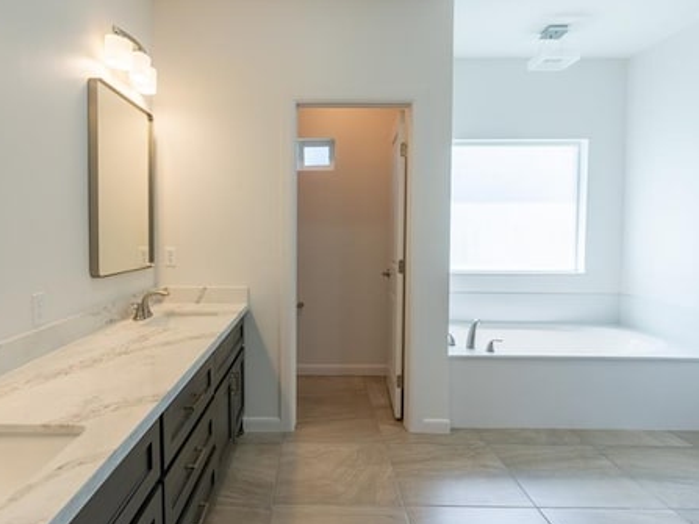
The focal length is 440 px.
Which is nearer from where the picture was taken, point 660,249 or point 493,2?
point 493,2

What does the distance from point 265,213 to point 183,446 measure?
1544 mm

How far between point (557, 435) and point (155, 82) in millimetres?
3205

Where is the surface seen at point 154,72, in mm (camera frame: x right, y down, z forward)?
(-1049, -1010, 2240)

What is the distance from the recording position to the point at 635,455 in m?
2.75

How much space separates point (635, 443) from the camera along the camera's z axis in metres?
2.90

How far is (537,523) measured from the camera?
2.08 meters

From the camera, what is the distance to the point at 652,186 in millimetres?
3738

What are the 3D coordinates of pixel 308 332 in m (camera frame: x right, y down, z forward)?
(-0.39, 0.64, 4.01)

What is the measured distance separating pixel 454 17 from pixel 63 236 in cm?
260

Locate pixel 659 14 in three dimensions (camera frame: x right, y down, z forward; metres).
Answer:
(2.06, -1.66, 3.17)

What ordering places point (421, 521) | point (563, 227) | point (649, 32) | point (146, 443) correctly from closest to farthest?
1. point (146, 443)
2. point (421, 521)
3. point (649, 32)
4. point (563, 227)

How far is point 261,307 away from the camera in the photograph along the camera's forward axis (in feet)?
9.02

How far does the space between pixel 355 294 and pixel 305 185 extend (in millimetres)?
1079

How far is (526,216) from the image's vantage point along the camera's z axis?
4.14m

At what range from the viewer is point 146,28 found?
246cm

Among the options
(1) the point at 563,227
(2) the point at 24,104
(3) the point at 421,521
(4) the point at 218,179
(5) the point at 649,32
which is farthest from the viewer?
(1) the point at 563,227

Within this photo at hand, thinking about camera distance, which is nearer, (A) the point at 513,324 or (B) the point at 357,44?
(B) the point at 357,44

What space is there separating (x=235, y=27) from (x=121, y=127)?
1016 millimetres

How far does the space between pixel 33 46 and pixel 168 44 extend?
1251 mm

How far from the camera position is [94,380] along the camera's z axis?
127 cm

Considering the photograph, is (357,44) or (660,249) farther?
(660,249)

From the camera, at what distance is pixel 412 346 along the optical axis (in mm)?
2830
